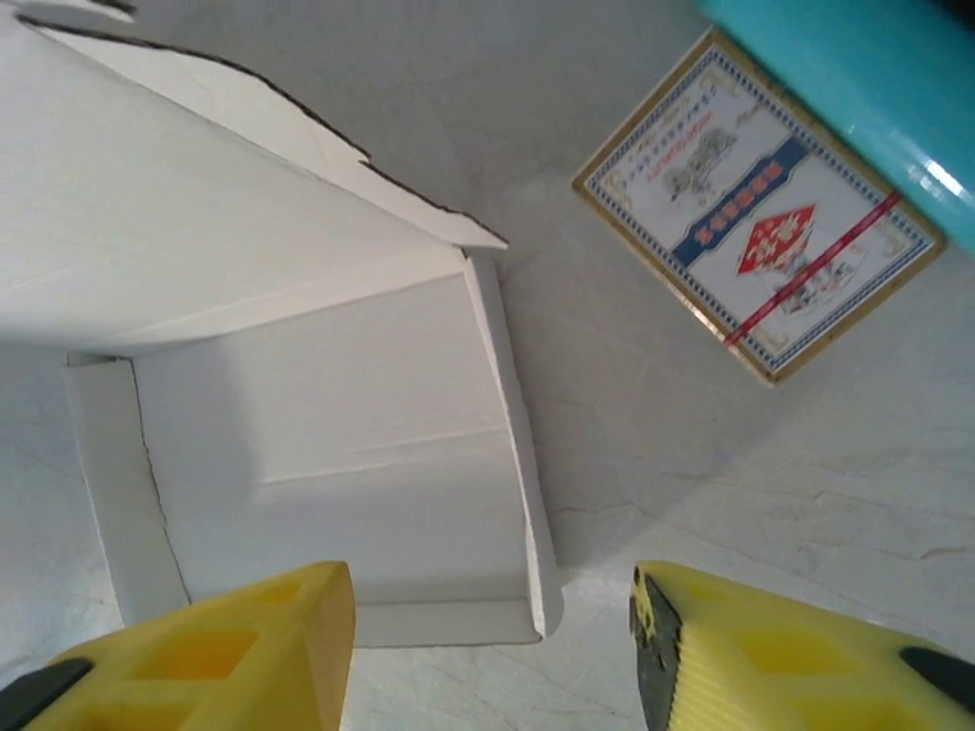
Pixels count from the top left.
Picture-wise, does getting the teal tube to the paper box near [722, 181] require moving it down or up?
=> down
Which way — right or left — should the gripper move to line up with the paper box near [722, 181]?
=> right
which way would the teal tube have to go, left or right, to be in the middle of the frame horizontally?
=> left
do the fingertips overshoot the paper box near [722, 181] when the gripper goes 0.08 m forward? True or false?
=> false
Picture the gripper moving 0.068 m forward the way it points: would its fingertips end up past the teal tube? True or false?
=> false
